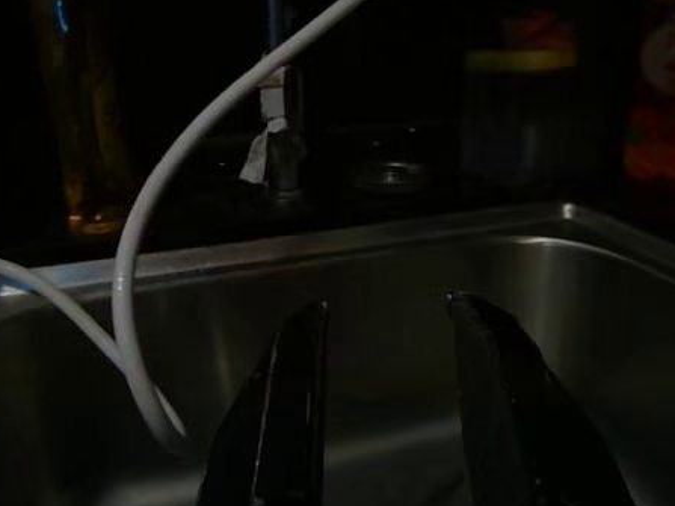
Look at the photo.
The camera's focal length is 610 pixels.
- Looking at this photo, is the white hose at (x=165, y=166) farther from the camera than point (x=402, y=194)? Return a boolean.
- False
